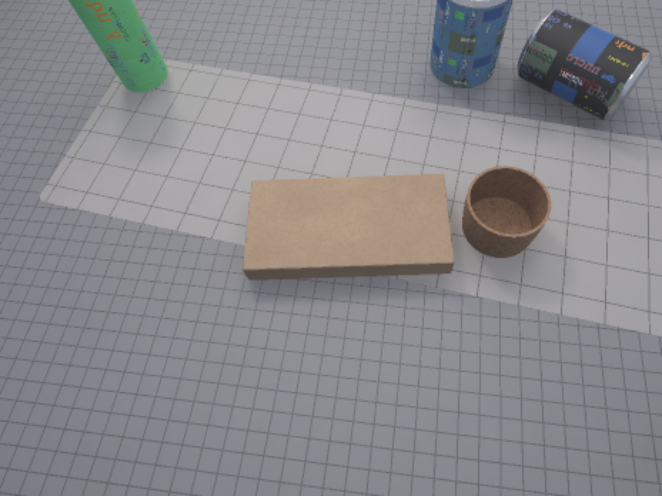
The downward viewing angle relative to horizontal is 64°.
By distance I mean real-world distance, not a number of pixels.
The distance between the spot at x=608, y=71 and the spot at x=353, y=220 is 283 millimeters.
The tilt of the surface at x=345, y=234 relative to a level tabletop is 0°.
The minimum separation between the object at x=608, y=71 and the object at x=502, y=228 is 121 millimeters.
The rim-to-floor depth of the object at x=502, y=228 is 45 millimeters.
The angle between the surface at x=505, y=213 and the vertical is 90°.
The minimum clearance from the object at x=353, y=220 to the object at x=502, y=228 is 14 millimeters.
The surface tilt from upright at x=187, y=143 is 90°.
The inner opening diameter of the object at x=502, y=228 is 67 millimeters.
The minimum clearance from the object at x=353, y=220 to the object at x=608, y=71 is 154 millimeters.
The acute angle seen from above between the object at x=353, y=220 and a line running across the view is 1°.
